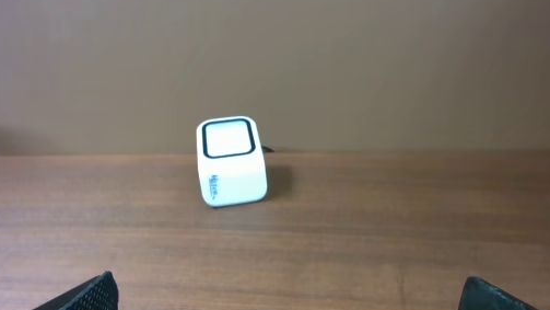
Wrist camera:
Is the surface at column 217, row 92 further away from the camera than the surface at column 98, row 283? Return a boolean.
true

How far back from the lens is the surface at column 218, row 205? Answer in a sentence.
Relative to the camera, the surface at column 218, row 205 sits at a depth of 19.2 in.

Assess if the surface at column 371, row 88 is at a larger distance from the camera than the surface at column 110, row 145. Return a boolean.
false

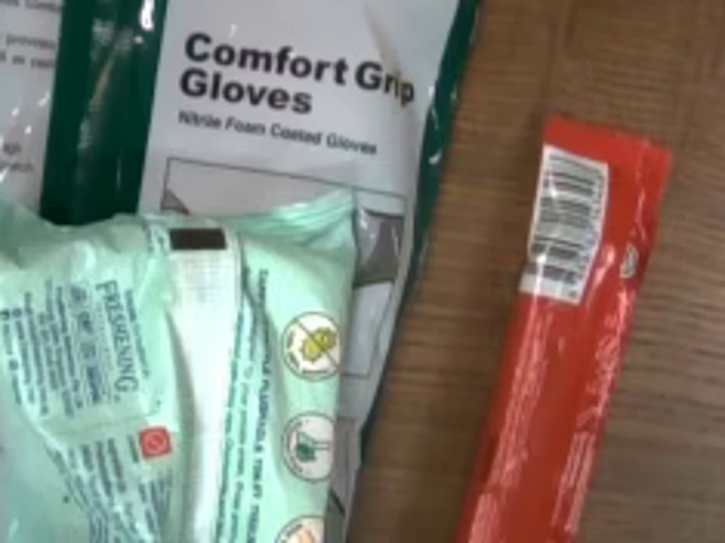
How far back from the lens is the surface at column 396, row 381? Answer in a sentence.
Relative to the camera, the surface at column 396, row 381 sits at a depth of 9.1 in.

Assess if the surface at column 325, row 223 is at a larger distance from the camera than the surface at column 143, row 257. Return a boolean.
true

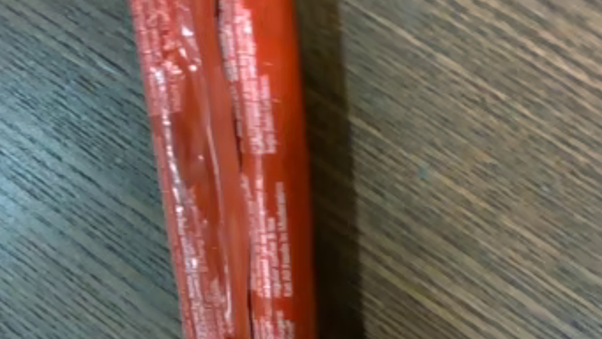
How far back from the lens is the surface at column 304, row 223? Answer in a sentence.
Relative to the camera, the surface at column 304, row 223 sits at a depth of 3.5 in.

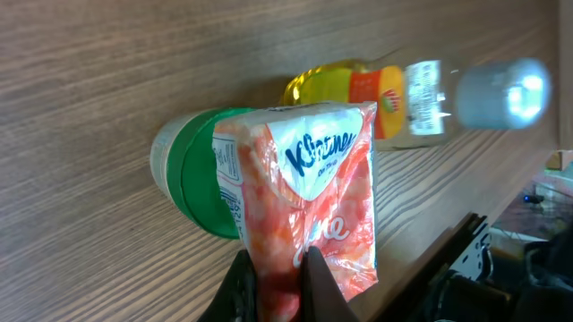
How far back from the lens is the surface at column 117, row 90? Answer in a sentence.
Relative to the camera, the surface at column 117, row 90 sits at a depth of 7.1 in.

